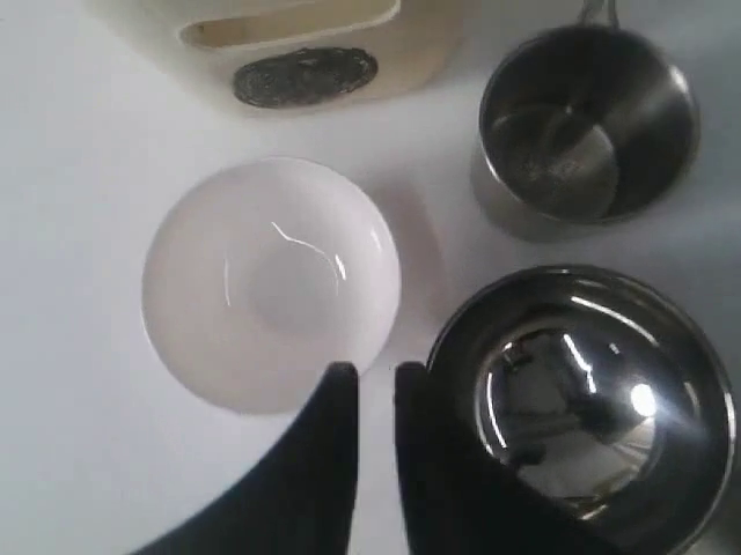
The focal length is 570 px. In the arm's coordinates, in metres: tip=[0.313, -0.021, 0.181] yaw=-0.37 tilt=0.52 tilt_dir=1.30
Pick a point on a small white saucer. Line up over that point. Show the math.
Small white saucer: at (273, 276)
Where the gripper would land: (390, 367)
Gap right in the picture ≈ -0.062 m
Gap up in the picture ≈ 0.048 m
Picture right, in the arm's axes = (cos(yaw), sin(yaw)) = (cos(-0.37), sin(-0.37)) = (0.932, -0.362)
Picture up, in the arm's axes = (-sin(yaw), cos(yaw)) = (0.362, 0.932)
Move = gap right × picture right + gap up × picture up = -0.062 × (0.932, -0.362) + 0.048 × (0.362, 0.932) = (-0.040, 0.067) m
New position = tip + move = (0.313, -0.021) + (-0.040, 0.067) = (0.273, 0.046) m
Length of the move = √((-0.040)² + 0.067²) = 0.078 m
Lined up already (within 0.02 m)? 0.078 ≥ 0.02, so no
